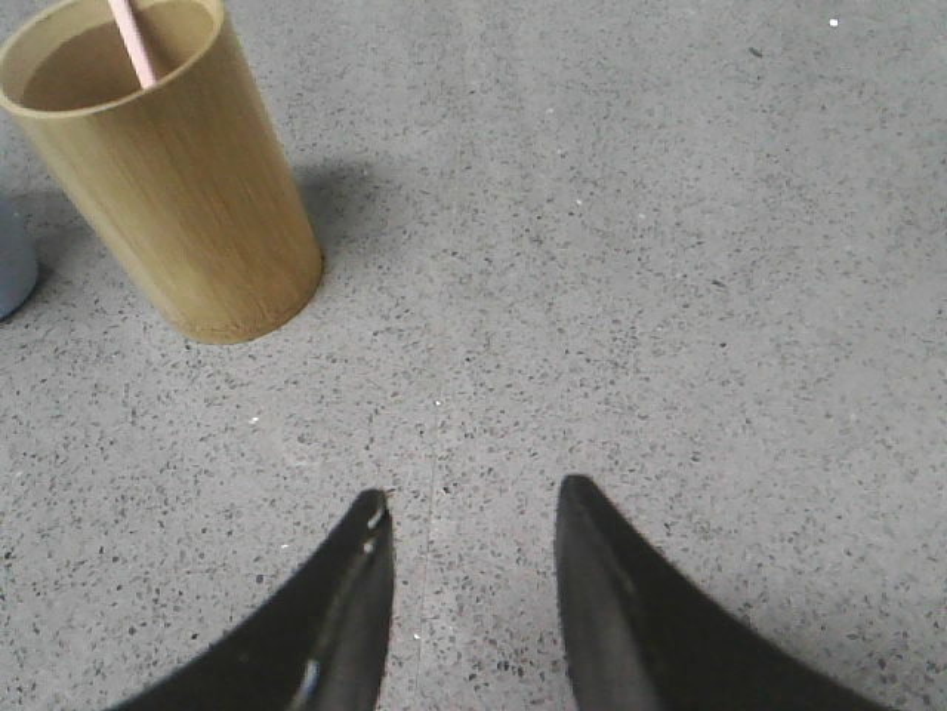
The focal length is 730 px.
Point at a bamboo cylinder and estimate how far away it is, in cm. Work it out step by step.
Pixel: (170, 178)
Edges: (74, 204), (271, 123)
Span in the image = sqrt((271 - 74)^2 + (204 - 123)^2) = 213 px
Actual span: about 7.6 cm
Depth = focal length * actual span / span in the image = 730 * 7.6 / 213 = 26.0 cm
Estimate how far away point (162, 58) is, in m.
0.292
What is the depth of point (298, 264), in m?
0.326
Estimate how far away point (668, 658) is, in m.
0.067
